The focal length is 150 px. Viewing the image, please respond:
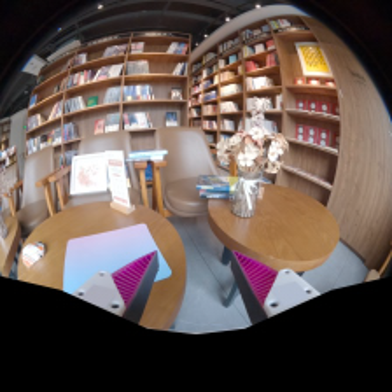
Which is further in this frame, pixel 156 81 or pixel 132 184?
pixel 156 81

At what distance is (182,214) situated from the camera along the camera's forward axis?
0.828 meters

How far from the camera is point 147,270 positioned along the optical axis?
4.50 inches

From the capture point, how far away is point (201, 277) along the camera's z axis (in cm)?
81.2

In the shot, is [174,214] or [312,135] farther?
[312,135]

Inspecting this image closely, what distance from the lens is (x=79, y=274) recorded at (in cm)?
22.8

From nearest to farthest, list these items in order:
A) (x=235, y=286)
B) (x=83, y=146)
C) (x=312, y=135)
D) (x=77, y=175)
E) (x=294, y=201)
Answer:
1. (x=235, y=286)
2. (x=294, y=201)
3. (x=77, y=175)
4. (x=83, y=146)
5. (x=312, y=135)

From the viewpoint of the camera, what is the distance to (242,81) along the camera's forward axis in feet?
6.938

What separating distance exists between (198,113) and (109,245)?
13.664ft

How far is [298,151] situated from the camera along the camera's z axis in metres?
1.716

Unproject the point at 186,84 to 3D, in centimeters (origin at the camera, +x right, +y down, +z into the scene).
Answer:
(-13.0, -147.8, 165.6)

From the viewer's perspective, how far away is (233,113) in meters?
2.344

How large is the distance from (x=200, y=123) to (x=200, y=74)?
4.789 ft

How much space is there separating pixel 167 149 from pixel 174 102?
1140 mm

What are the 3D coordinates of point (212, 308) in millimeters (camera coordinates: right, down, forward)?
(84, 575, 613)

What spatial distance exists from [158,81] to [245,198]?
2076 millimetres

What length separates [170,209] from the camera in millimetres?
867
